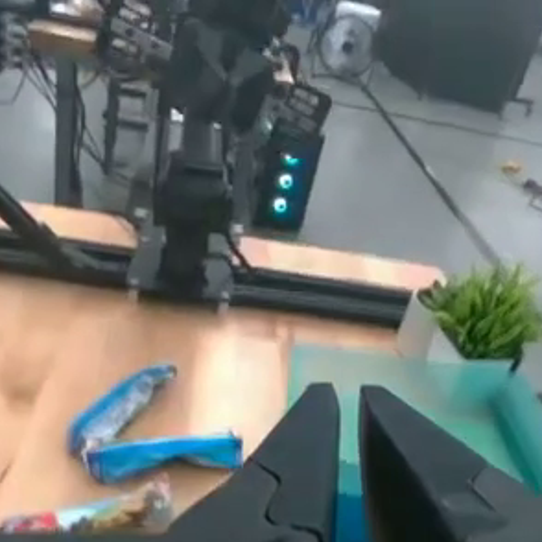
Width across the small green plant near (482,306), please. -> 10 cm
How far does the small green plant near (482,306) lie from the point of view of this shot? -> 63 cm
